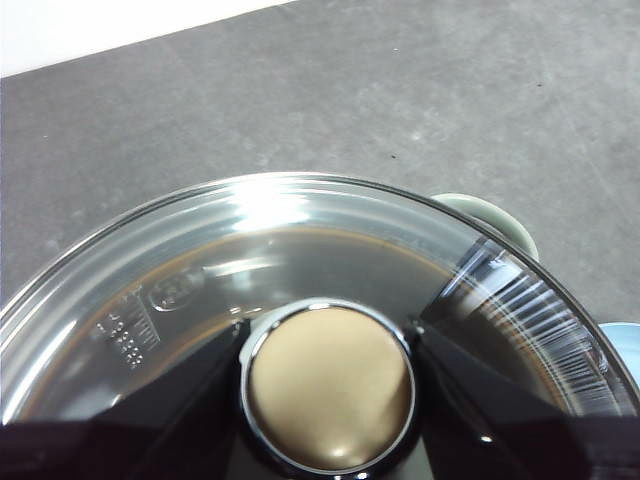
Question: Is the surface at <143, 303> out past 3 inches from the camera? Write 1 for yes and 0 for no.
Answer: 1

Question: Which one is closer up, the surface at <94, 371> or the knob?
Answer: the knob

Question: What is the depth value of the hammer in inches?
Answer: The camera can't see the hammer from here.

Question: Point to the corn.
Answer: I'd need a view that shows the corn, and this one doesn't.

